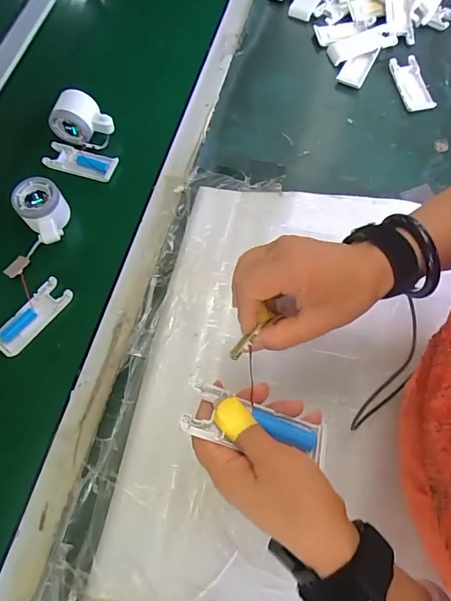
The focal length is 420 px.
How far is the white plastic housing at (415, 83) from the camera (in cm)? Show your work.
Endpoints: (394, 58), (418, 111)
True size: about 9.3 cm
Size in pixels = sqrt((418 - 394)^2 + (111 - 58)^2) = 58 px
Distance = focal length * true size / size in pixels = 420 * 9.3 / 58 = 67.3 cm
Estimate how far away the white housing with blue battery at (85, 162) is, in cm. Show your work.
Endpoints: (42, 157), (112, 175)
True size: about 10.5 cm
Size in pixels = sqrt((112 - 42)^2 + (175 - 157)^2) = 72 px
Distance = focal length * true size / size in pixels = 420 * 10.5 / 72 = 61.2 cm
